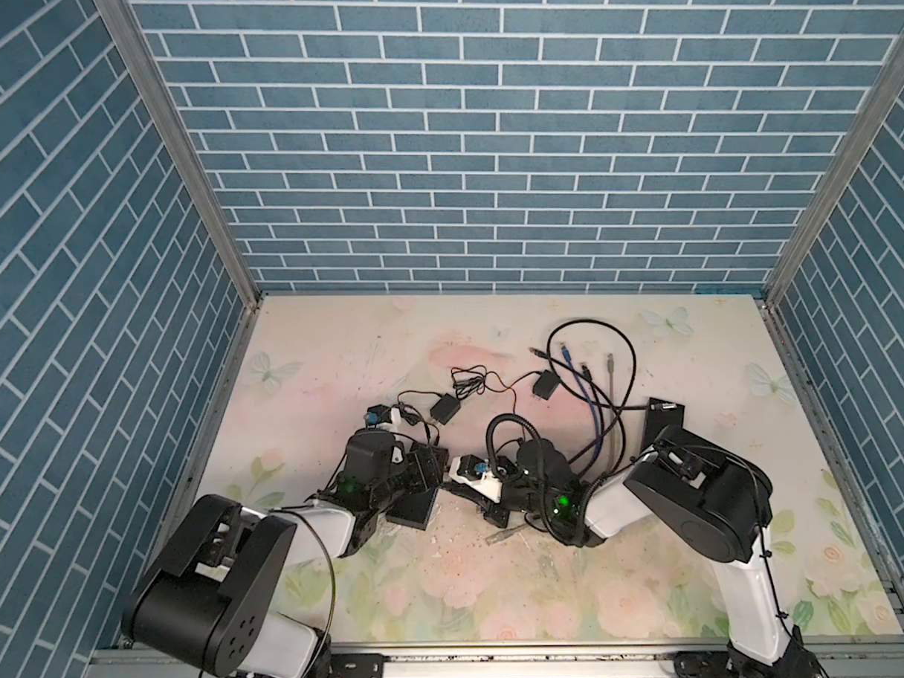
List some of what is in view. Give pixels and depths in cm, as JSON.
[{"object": "left black power adapter", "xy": [447, 407], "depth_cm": 103.0}]
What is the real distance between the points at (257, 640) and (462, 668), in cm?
35.2
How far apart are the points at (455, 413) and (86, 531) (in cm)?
57.9
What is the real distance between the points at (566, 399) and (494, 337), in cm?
20.9
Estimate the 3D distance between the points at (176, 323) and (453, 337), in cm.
51.8
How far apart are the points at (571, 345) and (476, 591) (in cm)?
51.7
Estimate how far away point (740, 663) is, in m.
0.673
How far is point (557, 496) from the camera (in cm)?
77.7
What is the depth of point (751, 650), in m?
0.644
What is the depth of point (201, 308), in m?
1.078
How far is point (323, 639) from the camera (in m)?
0.671
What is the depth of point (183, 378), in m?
1.008
